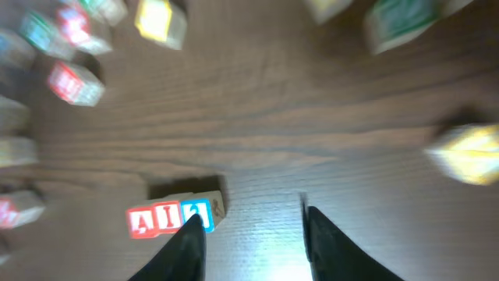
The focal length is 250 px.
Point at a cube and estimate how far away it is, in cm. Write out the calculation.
Location: (75, 85)
Opposite edges: (66, 101), (84, 68)
Size in pixels = √((84 − 66)² + (101 − 68)²) = 38 px
Actual size ≈ 4.1 cm
Depth = focal length × actual size / size in pixels = 250 × 4.1 / 38 = 27.0 cm
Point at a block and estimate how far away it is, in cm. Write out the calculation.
Location: (21, 205)
Opposite edges: (17, 191), (24, 224)
Size in pixels = √((24 − 17)² + (224 − 191)²) = 34 px
Actual size ≈ 4.1 cm
Depth = focal length × actual size / size in pixels = 250 × 4.1 / 34 = 30.1 cm
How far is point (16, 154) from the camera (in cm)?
30.1
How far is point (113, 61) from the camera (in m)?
0.284
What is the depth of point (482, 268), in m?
0.196
